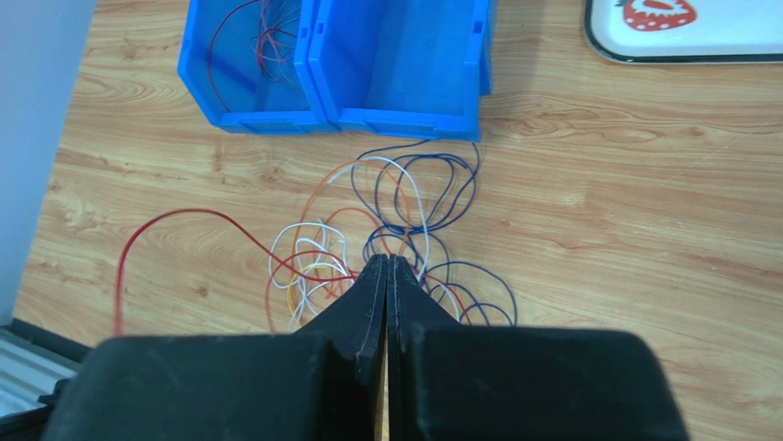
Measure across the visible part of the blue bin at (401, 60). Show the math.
Actual span ≈ 16.2 cm
Opposite edges: (309, 61), (490, 71)
Apparent span = sqrt((490 - 309)^2 + (71 - 61)^2) = 181 px
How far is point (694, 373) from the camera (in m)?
0.325
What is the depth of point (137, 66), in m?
0.589
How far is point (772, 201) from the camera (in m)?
0.324
